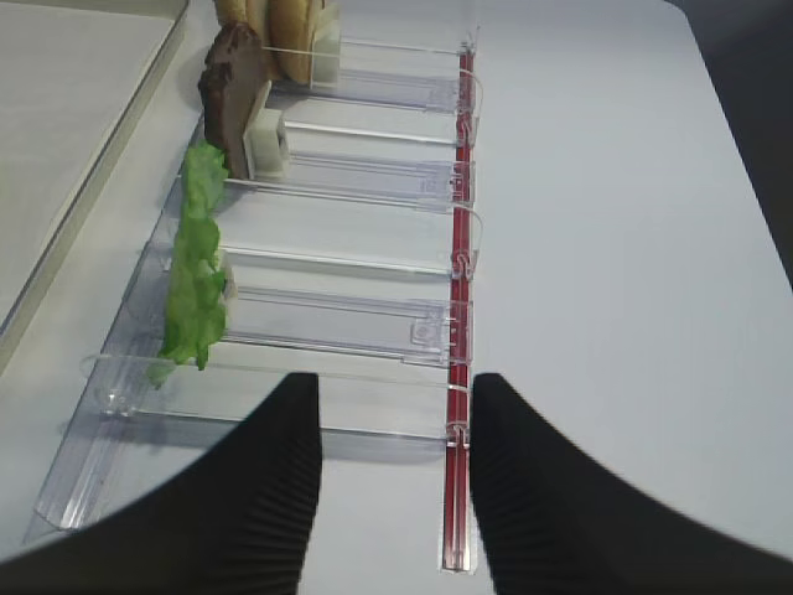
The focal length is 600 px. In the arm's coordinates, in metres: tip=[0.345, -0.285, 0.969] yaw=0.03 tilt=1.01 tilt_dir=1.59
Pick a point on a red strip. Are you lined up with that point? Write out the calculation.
Red strip: pixel (461, 247)
Spot straight below the gripper: (391, 573)
Error right in the image ≈ 0.043 m
Error up in the image ≈ 0.186 m
Image right, in the arm's axes = (cos(yaw), sin(yaw)) = (cos(0.03), sin(0.03)) = (1.000, 0.030)
Image up, in the arm's axes = (-sin(yaw), cos(yaw)) = (-0.030, 1.000)
Move = error right × image right + error up × image up = 0.043 × (1.000, 0.030) + 0.186 × (-0.030, 1.000) = (0.037, 0.187) m
Goal = tip + move = (0.345, -0.285) + (0.037, 0.187) = (0.382, -0.098) m
Distance to move = √(0.037² + 0.187²) = 0.191 m
Lined up (within 0.02 m)? 0.191 ≥ 0.02, so no
